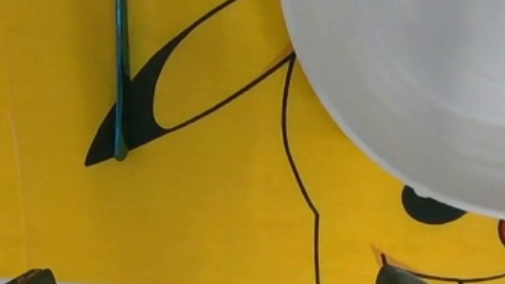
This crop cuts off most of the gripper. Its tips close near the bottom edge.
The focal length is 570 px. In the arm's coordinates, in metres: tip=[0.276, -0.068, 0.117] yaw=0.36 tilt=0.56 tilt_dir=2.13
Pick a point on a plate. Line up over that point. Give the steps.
Plate: at (464, 34)
Where the gripper would land: (244, 178)
Error right in the picture ≈ 0.080 m
Error up in the picture ≈ 0.060 m
Picture right, in the arm's axes = (cos(yaw), sin(yaw)) = (cos(0.36), sin(0.36)) = (0.936, 0.352)
Picture up, in the arm's axes = (-sin(yaw), cos(yaw)) = (-0.352, 0.936)
Move = error right * picture right + error up * picture up = 0.080 * (0.936, 0.352) + 0.060 * (-0.352, 0.936) = (0.054, 0.084) m
New position = tip + move = (0.276, -0.068) + (0.054, 0.084) = (0.330, 0.016) m
Length of the move = sqrt(0.054^2 + 0.084^2) = 0.100 m
Lined up before the move (within 0.02 m)? 0.100 >= 0.02, so no
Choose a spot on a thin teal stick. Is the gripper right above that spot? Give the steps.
Thin teal stick: at (120, 5)
Where the gripper would land: (244, 178)
Error right in the picture ≈ -0.049 m
Error up in the picture ≈ 0.071 m
Picture right, in the arm's axes = (cos(yaw), sin(yaw)) = (cos(0.36), sin(0.36)) = (0.936, 0.352)
Picture up, in the arm's axes = (-sin(yaw), cos(yaw)) = (-0.352, 0.936)
Move = error right * picture right + error up * picture up = -0.049 * (0.936, 0.352) + 0.071 * (-0.352, 0.936) = (-0.071, 0.049) m
New position = tip + move = (0.276, -0.068) + (-0.071, 0.049) = (0.205, -0.019) m
Length of the move = sqrt((-0.071)^2 + 0.049^2) = 0.086 m
Lined up (within 0.02 m)? 0.086 >= 0.02, so no
